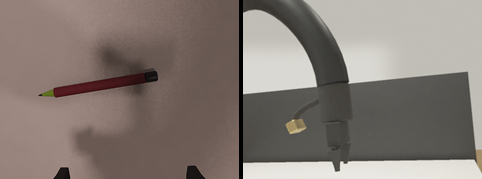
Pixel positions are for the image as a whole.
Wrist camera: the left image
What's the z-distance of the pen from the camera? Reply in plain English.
Somewhere near 16.4 centimeters.
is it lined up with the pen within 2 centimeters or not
No.
